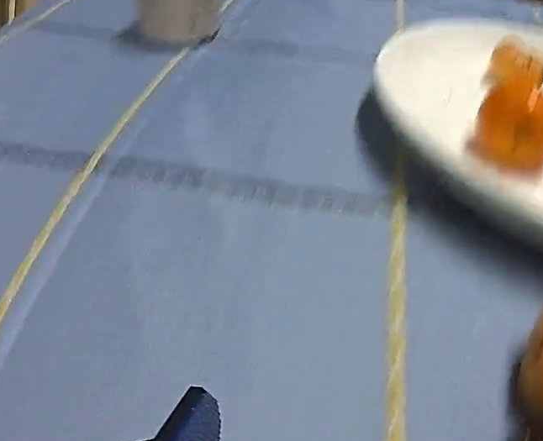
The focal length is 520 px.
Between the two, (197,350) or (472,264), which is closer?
(197,350)

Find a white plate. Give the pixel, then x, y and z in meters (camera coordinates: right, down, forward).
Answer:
(429, 80), at (0.099, -0.092, 0.315)

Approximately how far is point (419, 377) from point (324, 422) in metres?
0.04

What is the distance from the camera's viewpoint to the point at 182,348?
18.3 centimetres

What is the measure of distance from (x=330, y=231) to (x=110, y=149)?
131 millimetres

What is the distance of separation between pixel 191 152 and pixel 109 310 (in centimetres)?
10.6

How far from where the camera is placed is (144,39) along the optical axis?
383 millimetres

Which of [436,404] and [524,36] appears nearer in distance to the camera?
[436,404]

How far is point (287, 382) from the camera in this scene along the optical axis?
17.2 centimetres

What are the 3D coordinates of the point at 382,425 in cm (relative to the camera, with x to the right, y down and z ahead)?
(3.5, 6.8, 15.9)

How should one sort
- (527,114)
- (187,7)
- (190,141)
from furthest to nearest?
1. (187,7)
2. (190,141)
3. (527,114)

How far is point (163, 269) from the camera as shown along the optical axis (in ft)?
0.69

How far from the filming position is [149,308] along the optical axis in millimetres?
195

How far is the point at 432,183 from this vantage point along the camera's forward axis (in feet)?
0.84

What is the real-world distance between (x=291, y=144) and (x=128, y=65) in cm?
15.4

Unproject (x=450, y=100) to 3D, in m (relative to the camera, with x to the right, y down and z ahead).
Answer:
(0.111, -0.078, 0.310)

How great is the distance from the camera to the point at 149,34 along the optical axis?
368 millimetres

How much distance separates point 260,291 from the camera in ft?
0.66
